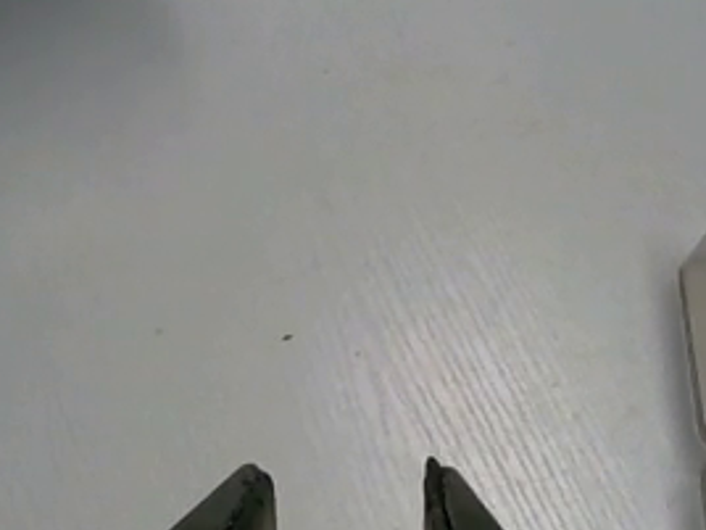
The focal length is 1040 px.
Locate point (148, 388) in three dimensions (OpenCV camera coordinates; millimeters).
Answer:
(-72, 44, 368)

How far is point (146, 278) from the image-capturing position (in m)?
0.38

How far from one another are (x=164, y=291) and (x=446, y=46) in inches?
5.89

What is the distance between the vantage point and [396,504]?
352 millimetres

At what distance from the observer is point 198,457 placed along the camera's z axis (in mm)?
358

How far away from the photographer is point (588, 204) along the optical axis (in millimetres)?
397

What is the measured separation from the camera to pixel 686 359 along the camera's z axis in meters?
0.37

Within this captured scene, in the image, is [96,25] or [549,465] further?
[96,25]

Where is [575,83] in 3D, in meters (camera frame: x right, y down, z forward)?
(0.089, -0.071, 0.417)

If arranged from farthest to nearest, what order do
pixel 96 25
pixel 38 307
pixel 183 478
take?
pixel 96 25 > pixel 38 307 > pixel 183 478

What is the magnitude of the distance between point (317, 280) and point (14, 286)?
0.363 feet

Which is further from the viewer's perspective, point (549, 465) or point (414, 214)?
point (414, 214)

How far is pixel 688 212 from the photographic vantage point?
396 mm

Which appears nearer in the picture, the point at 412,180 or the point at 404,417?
the point at 404,417

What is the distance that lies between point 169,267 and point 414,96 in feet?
0.38

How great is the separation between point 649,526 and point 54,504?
207 millimetres

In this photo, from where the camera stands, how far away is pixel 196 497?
1.158 ft

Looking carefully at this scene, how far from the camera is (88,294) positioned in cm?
38.2

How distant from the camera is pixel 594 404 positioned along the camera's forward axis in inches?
14.42

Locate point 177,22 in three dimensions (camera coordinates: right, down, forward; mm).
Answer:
(-70, -96, 426)

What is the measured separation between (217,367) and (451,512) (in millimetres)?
254

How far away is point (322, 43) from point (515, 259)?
0.12 meters

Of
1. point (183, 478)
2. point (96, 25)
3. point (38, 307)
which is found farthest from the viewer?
point (96, 25)
